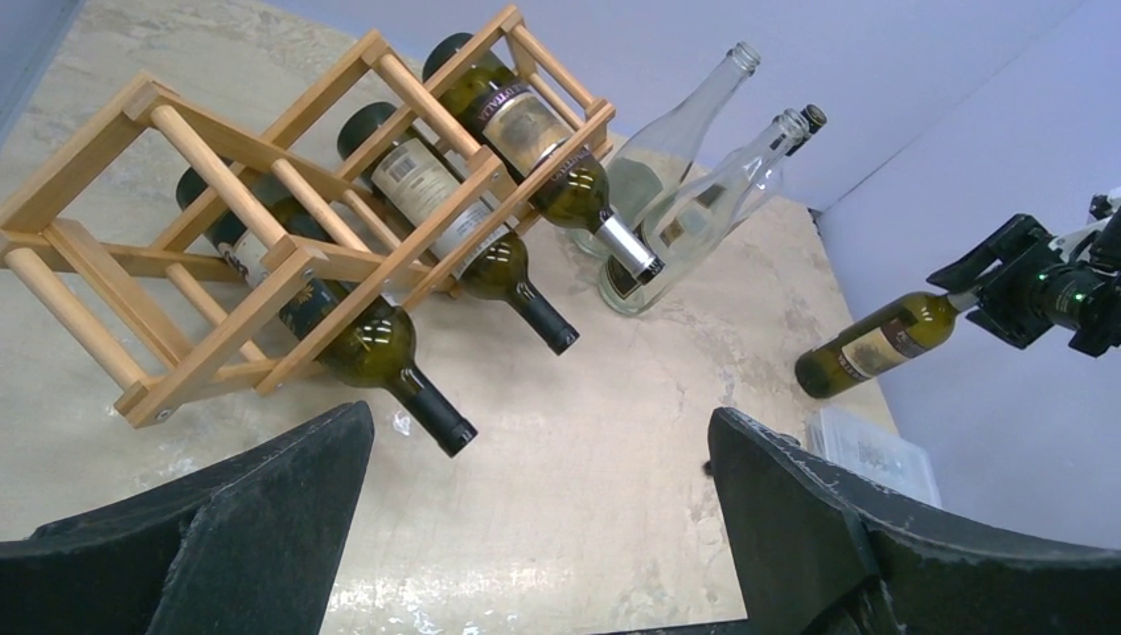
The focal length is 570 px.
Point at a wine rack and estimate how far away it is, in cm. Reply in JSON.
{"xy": [48, 248], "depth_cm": 30.1}
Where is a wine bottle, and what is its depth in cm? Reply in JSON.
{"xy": [908, 327], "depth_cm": 69.3}
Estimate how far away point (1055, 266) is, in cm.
56.0
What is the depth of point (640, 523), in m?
0.58
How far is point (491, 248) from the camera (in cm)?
52.1
